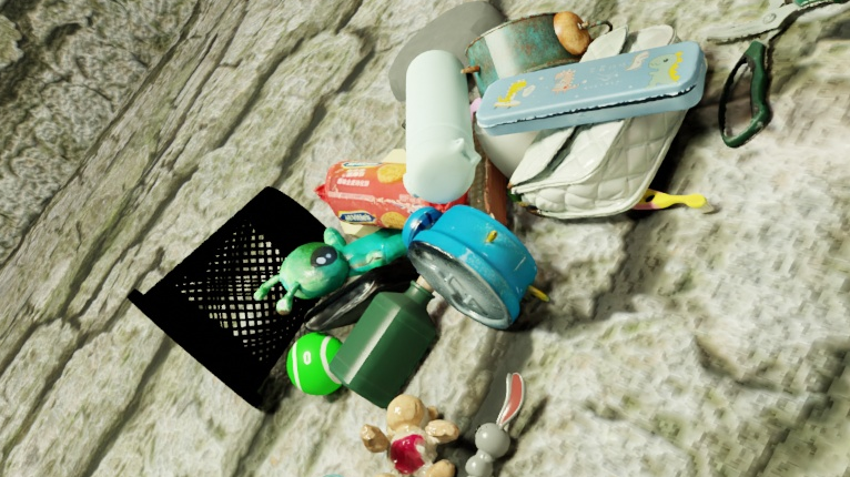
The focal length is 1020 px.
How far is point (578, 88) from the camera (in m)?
0.869
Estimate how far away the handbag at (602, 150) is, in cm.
93.8
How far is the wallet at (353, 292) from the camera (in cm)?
107.1
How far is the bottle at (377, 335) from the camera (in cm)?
100.2
